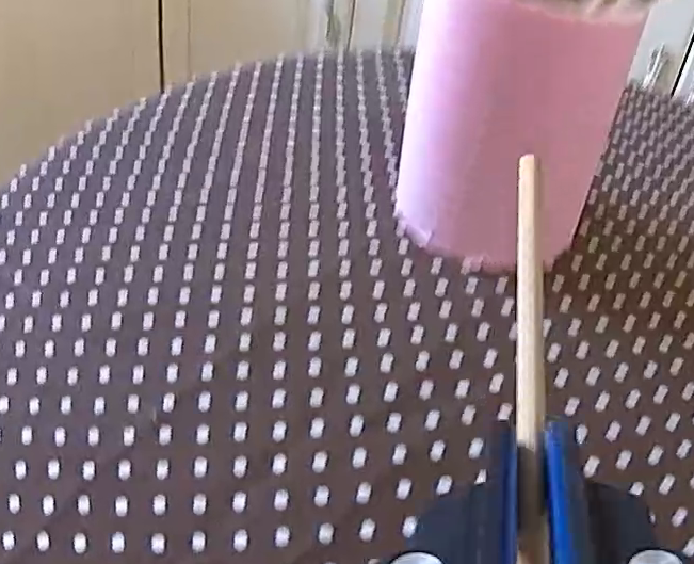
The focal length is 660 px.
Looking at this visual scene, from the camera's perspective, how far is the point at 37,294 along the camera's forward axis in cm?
23.6

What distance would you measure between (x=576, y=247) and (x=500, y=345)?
0.072 m

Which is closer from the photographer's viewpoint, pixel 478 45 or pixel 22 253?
pixel 478 45

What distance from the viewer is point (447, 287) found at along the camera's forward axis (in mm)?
248

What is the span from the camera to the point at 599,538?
82 mm

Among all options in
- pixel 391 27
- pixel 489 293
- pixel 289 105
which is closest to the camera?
pixel 489 293

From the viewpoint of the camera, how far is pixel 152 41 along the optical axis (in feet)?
3.407

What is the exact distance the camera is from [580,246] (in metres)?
0.270

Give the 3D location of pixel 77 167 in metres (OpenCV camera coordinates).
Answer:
(-0.131, -0.052, 0.292)

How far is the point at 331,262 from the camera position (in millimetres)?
255

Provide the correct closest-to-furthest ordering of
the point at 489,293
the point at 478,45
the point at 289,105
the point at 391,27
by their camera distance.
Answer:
the point at 478,45
the point at 489,293
the point at 289,105
the point at 391,27

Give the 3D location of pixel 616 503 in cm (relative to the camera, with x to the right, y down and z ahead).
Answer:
(3.9, 3.4, 8.9)

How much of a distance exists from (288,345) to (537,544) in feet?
0.438

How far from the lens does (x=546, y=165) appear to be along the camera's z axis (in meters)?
0.217

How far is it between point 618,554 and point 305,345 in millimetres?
156

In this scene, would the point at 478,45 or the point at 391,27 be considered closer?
the point at 478,45

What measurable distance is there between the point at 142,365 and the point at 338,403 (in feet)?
0.224

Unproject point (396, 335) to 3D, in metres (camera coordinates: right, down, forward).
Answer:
(0.017, 0.019, 0.229)

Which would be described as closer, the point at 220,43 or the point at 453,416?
the point at 453,416

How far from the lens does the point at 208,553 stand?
0.169 metres

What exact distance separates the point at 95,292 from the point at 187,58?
2.988 feet

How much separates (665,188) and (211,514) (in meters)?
0.270

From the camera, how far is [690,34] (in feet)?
1.753
